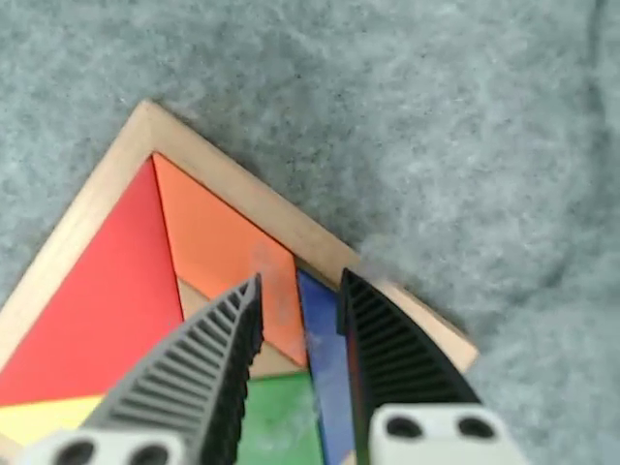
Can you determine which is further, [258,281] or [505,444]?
[258,281]

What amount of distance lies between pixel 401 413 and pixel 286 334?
0.058 meters

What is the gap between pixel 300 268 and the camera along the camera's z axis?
0.127 m

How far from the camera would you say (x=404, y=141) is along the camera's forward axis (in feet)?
0.420

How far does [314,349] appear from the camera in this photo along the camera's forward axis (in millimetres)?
130

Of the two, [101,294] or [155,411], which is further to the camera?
[101,294]

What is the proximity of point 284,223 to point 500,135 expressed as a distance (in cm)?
6.7

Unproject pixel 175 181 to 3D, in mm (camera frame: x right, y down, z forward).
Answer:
(-37, -15, 121)

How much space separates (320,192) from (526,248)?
0.065m

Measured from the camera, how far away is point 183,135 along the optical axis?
0.391 feet

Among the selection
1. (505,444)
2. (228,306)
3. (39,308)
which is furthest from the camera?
(39,308)

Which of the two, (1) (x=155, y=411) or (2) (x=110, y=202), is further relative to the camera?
(2) (x=110, y=202)

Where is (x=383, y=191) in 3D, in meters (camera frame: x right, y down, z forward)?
(0.022, -0.013, 0.131)

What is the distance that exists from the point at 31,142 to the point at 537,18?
0.485ft

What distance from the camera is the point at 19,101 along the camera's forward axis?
0.127 m

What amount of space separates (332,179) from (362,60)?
0.112 feet

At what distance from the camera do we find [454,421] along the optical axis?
74mm

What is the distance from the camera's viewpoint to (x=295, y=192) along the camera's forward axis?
0.432 ft

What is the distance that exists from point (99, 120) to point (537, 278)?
139 mm

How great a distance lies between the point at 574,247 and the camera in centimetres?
13.2

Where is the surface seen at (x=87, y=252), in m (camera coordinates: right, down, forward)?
(-0.063, 0.005, 0.126)

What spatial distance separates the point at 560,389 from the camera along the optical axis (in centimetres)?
14.1

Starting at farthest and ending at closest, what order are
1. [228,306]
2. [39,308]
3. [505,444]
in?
[39,308] → [228,306] → [505,444]
